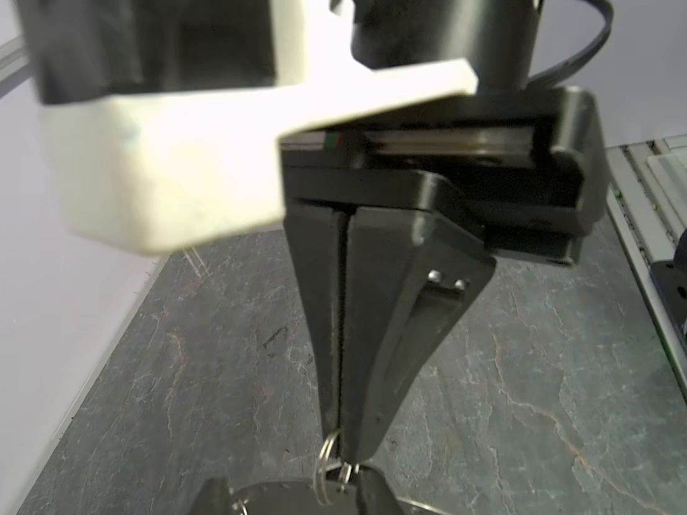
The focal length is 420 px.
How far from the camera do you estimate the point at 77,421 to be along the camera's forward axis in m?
0.544

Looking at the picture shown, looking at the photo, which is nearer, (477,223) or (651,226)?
(477,223)

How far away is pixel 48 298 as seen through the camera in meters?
0.574

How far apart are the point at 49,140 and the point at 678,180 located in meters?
0.694

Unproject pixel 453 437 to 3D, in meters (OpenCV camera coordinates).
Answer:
(0.102, 0.162, 0.420)

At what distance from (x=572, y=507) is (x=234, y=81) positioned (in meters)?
0.417

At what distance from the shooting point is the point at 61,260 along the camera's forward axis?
0.600 metres

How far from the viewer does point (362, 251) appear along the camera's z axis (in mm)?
115

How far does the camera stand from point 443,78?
0.098m

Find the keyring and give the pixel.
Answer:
(322, 470)

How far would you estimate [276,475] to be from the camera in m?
0.430

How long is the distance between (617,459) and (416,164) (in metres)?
0.375

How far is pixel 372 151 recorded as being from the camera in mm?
119

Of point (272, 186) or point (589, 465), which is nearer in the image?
point (272, 186)

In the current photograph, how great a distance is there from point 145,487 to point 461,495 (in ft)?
1.125

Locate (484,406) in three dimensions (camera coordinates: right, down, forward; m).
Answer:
(0.135, 0.137, 0.434)

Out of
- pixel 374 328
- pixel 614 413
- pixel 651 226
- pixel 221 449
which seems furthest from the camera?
pixel 651 226

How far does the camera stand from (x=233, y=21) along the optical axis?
0.193ft
